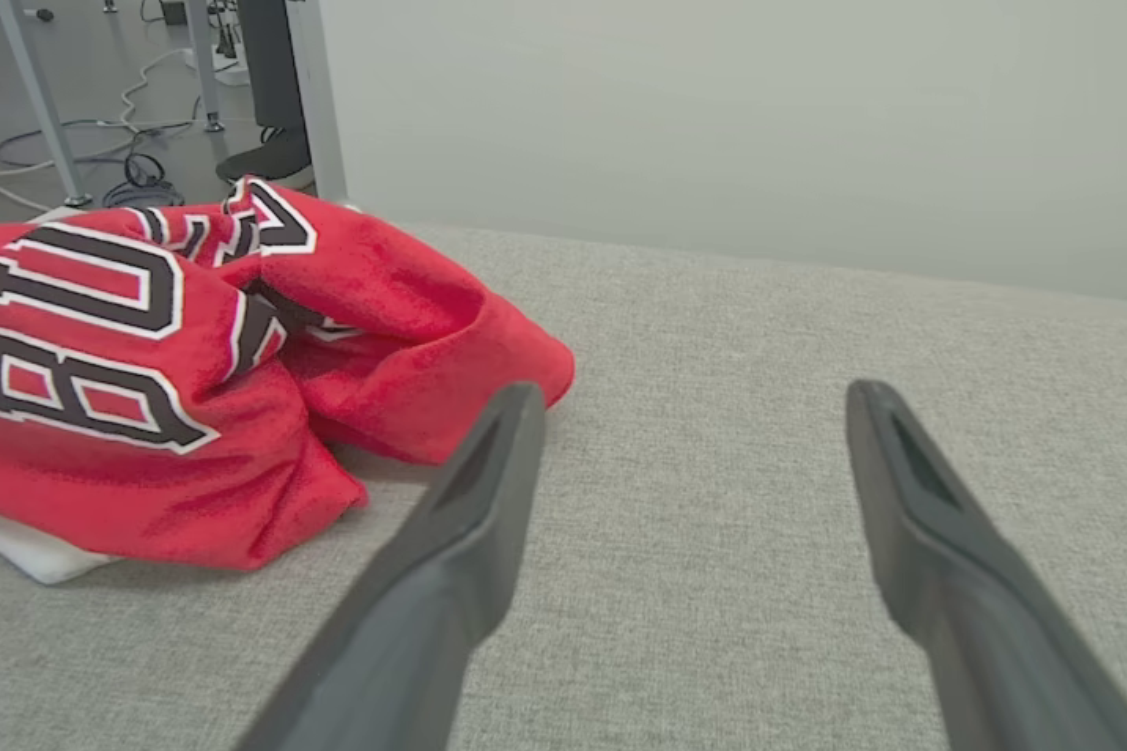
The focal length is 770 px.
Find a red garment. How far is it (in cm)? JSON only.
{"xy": [93, 362], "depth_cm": 20.2}
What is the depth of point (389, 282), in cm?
24.9
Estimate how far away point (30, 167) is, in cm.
130.1
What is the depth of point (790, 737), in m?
0.21
